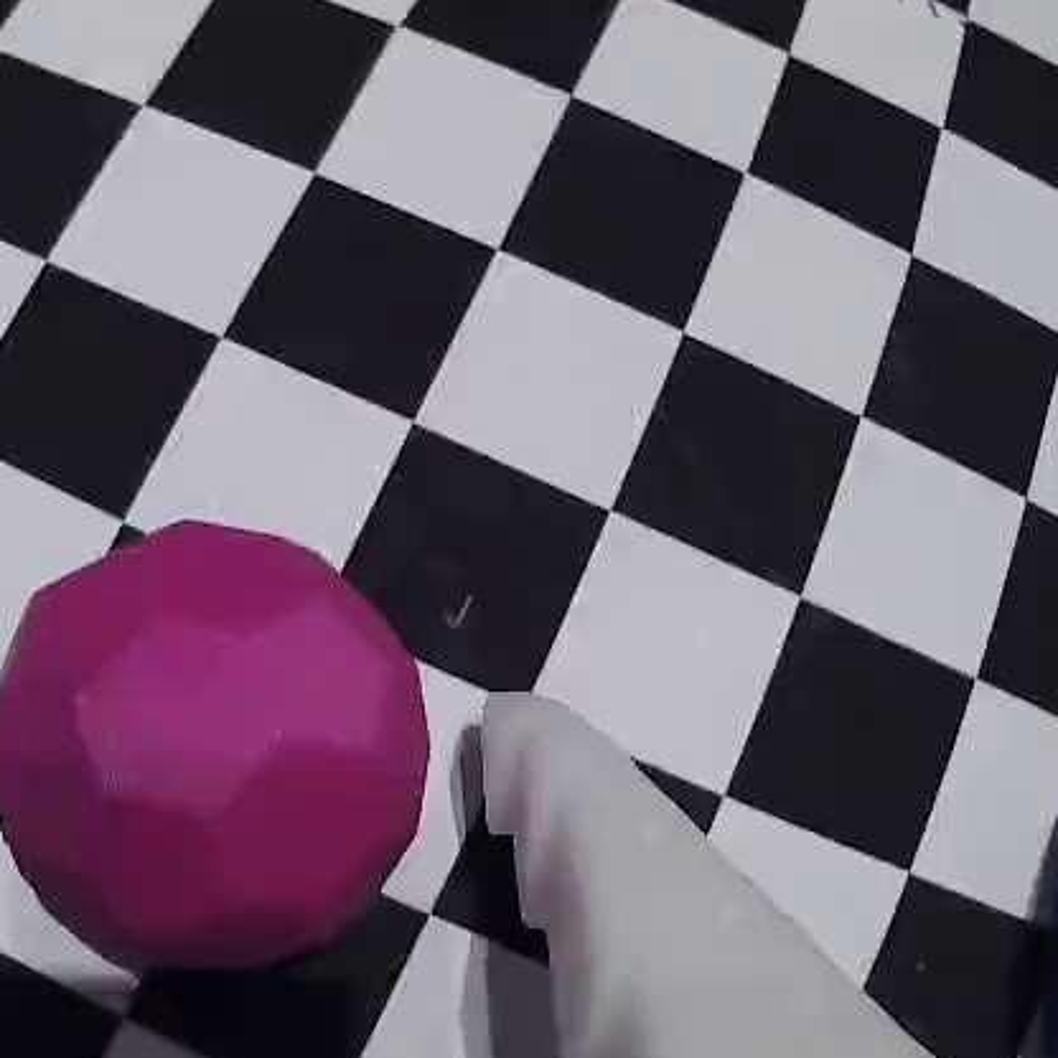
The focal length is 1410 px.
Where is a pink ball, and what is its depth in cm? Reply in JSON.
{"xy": [204, 741], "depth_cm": 9.0}
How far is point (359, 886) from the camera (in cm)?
9.6
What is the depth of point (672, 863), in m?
0.088
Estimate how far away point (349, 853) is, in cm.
9.4
